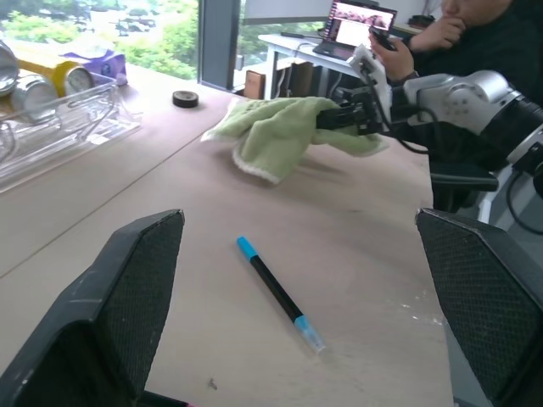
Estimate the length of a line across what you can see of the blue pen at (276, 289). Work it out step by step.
Physical size ≈ 13.8 cm
Edges: (238, 236), (321, 350)
Size in pixels = sqrt((321 - 238)^2 + (350 - 236)^2) = 141 px
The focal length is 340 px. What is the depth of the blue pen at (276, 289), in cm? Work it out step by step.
Distance from the camera = focal length * physical size / size in pixels = 340 * 13.8 / 141 = 33.3 cm
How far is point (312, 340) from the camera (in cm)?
27.6
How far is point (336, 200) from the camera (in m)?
0.451
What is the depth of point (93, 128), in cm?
46.3
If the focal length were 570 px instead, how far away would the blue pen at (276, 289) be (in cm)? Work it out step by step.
Distance from the camera = focal length * physical size / size in pixels = 570 * 13.8 / 141 = 55.8 cm
